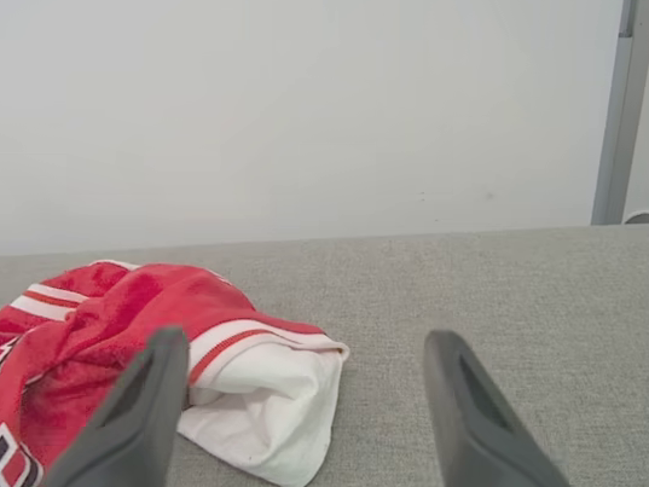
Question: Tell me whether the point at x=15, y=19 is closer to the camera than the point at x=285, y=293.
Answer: No

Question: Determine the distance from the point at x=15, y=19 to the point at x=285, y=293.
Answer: 39.4 cm or so.

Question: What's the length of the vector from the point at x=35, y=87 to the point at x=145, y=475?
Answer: Somewhere around 57.3 cm.

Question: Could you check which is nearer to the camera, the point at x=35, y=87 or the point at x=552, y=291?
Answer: That would be the point at x=552, y=291.

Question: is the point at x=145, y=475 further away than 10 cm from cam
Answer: No

